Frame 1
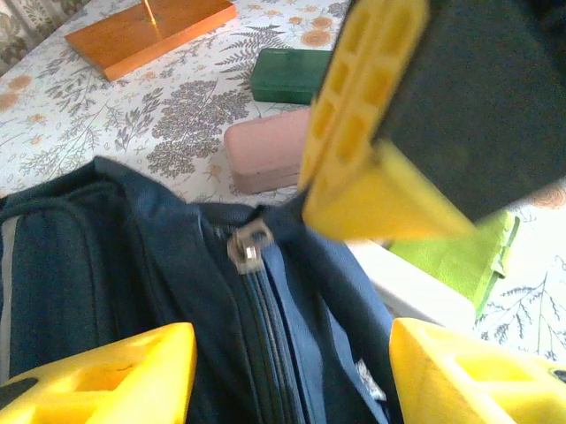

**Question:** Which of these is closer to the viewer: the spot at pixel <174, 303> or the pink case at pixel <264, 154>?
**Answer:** the spot at pixel <174, 303>

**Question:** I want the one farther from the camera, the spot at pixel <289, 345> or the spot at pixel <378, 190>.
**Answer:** the spot at pixel <289, 345>

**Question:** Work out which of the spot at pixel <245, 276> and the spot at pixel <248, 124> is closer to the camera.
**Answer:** the spot at pixel <245, 276>

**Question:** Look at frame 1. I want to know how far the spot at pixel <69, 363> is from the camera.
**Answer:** approx. 7.0 centimetres

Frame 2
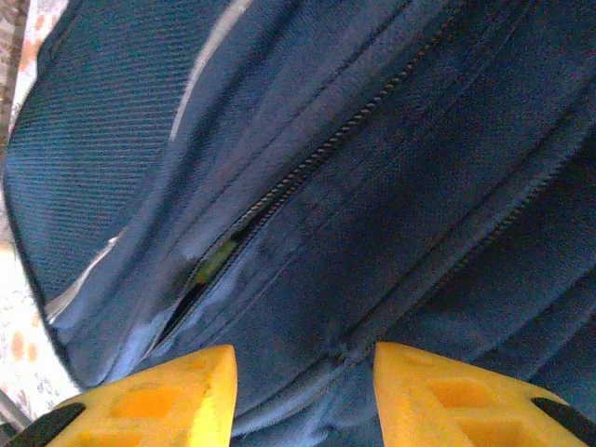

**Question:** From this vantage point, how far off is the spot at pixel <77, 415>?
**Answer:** approx. 6.1 centimetres

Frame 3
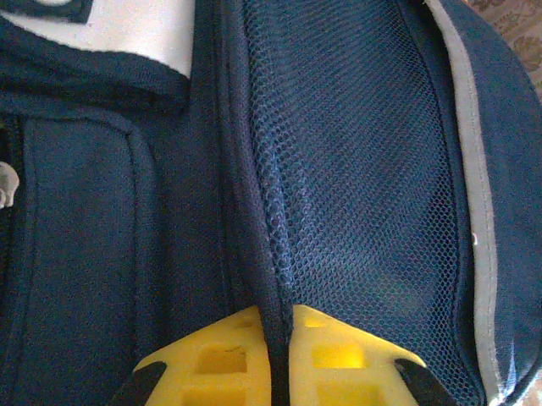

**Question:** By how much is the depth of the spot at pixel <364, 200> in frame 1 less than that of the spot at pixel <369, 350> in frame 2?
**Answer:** 2.0 centimetres

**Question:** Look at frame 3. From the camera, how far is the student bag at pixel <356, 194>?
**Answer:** approx. 11.0 centimetres

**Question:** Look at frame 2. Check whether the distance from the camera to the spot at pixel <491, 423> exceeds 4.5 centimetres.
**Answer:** yes

